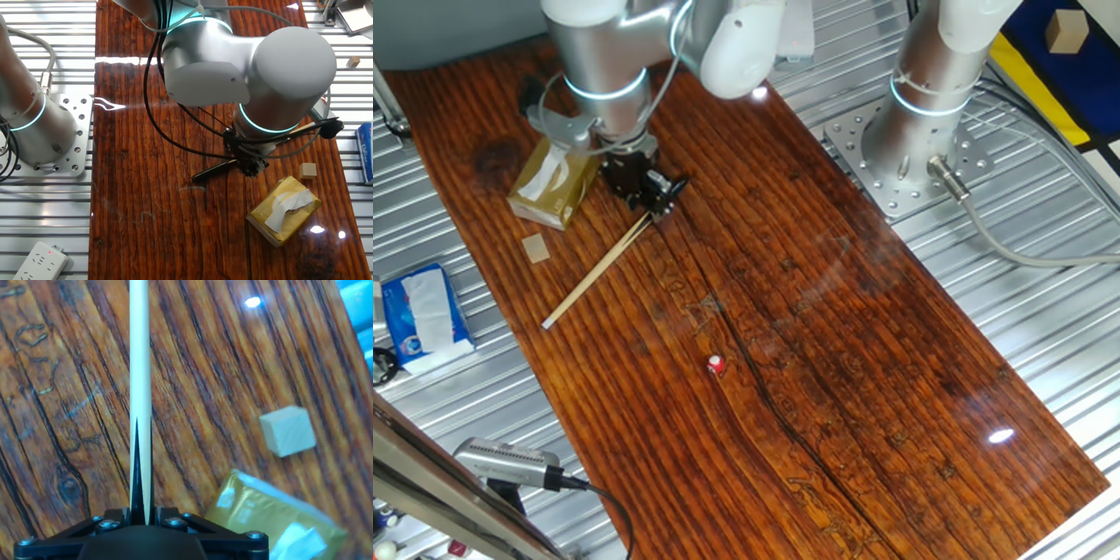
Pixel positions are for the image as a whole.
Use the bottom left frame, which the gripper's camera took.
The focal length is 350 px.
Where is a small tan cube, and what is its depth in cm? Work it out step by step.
Location: (289, 431)
Opposite edges: (264, 438), (311, 423)
Size in pixels = sqrt((311 - 264)^2 + (438 - 423)^2) = 49 px
Real size ≈ 4.0 cm
Depth = focal length * real size / size in pixels = 350 * 4.0 / 49 = 28.6 cm
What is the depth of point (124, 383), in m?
0.304
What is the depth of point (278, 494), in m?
0.280
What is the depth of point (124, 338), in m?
0.298
